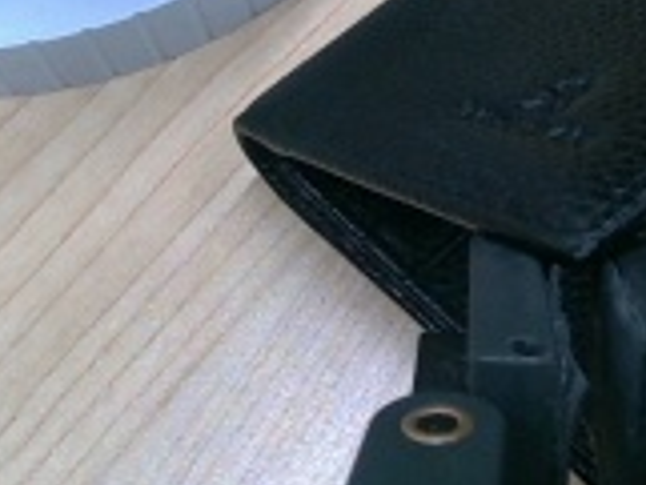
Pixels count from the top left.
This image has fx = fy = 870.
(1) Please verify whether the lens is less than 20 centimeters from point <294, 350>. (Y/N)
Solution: Y
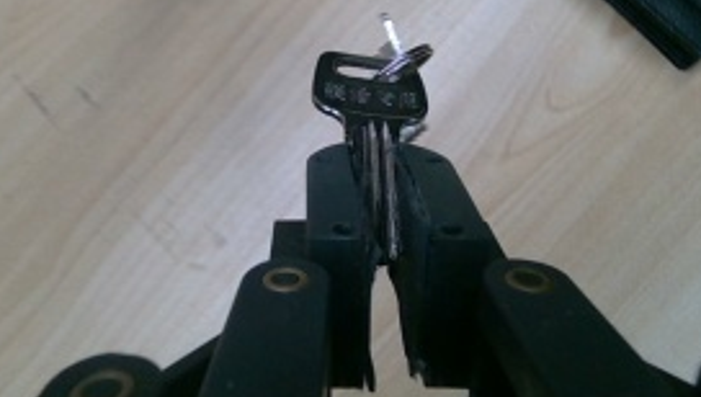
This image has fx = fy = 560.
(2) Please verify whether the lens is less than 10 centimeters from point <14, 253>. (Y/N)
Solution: N
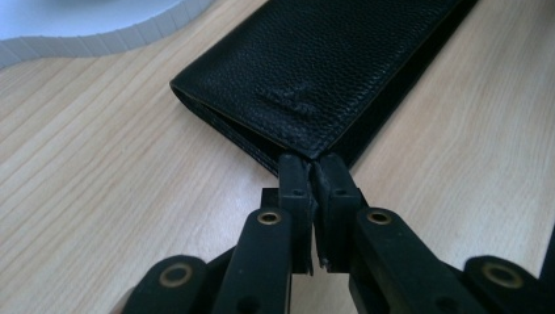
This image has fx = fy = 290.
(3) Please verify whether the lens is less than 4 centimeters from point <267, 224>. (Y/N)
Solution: N
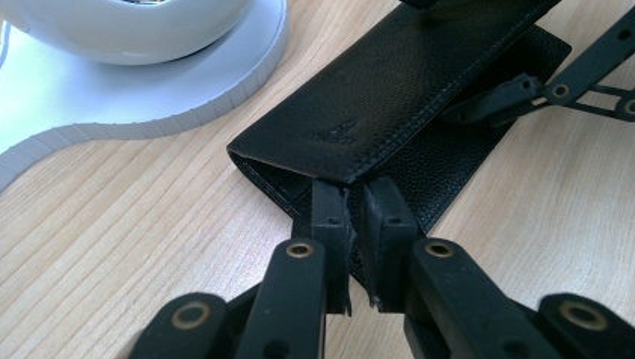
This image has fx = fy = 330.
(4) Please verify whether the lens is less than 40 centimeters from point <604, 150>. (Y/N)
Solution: Y
